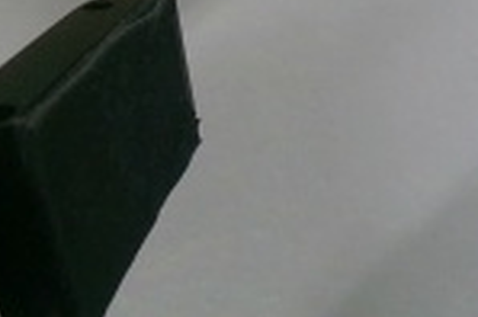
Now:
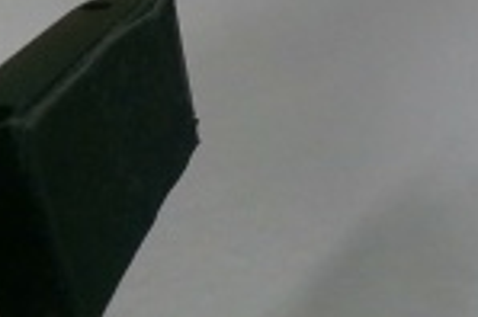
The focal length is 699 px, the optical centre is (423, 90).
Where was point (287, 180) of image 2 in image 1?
[240, 242]
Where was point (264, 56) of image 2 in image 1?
[221, 119]
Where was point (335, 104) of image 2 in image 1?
[288, 165]
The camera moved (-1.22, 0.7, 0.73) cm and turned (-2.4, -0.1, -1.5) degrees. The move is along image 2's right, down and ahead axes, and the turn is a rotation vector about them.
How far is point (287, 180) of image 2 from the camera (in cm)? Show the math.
In image 1: (240, 242)
Lens distortion: small
Corrected for the turn = (240, 242) rotated by (2.4, 0.1, 1.5) degrees = (239, 207)
Disparity in x = 239 - 287 = -48 px
Pixels from centre = 239 - 423 = -184 px
Depth = (focal length · move right - pixels from centre · move ahead) / disparity = (699 · (-1.22) - (-184) · 0.73) / (-48) = (-852.78 - (-134.32)) / (-48) = -718.46 / (-48) = 15.0 cm
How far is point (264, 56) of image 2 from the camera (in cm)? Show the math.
In image 1: (221, 119)
Lens distortion: small
Corrected for the turn = (221, 119) rotated by (2.4, 0.1, 1.5) degrees = (222, 84)
Disparity in x = 222 - 264 = -42 px
Pixels from centre = 222 - 423 = -201 px
Depth = (focal length · move right - pixels from centre · move ahead) / disparity = (699 · (-1.22) - (-201) · 0.73) / (-42) = (-852.78 - (-146.73)) / (-42) = -706.05 / (-42) = 16.8 cm
